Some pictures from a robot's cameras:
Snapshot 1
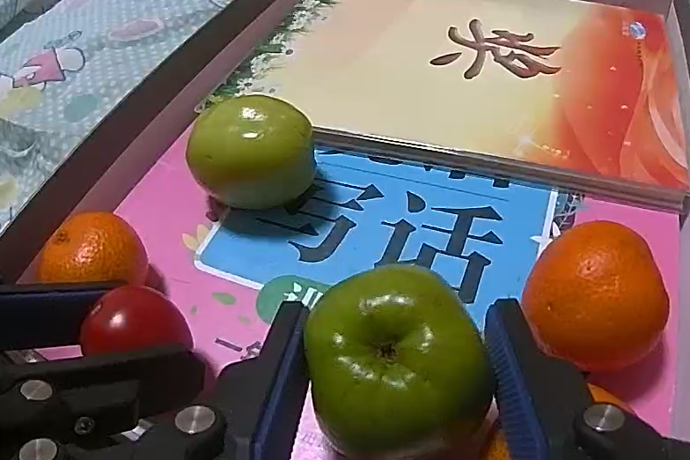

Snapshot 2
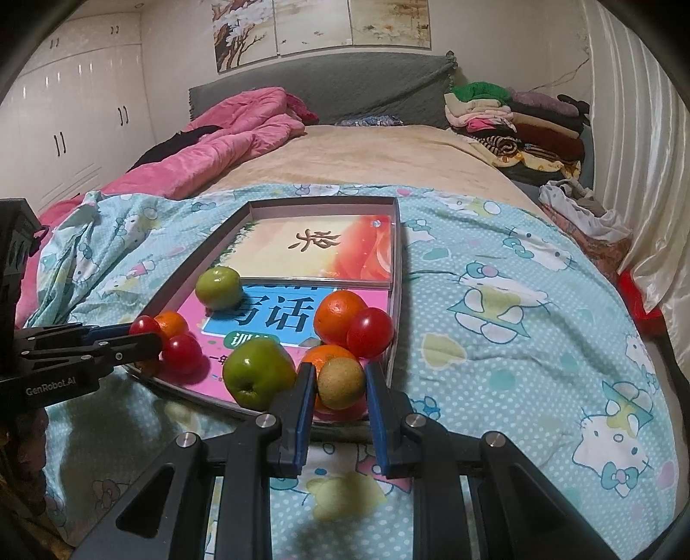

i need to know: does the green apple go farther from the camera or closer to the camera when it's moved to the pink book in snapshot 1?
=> farther
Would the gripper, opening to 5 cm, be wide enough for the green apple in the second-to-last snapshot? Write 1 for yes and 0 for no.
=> 1
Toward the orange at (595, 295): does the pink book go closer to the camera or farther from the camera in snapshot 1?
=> closer
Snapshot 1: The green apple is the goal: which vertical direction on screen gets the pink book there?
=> down
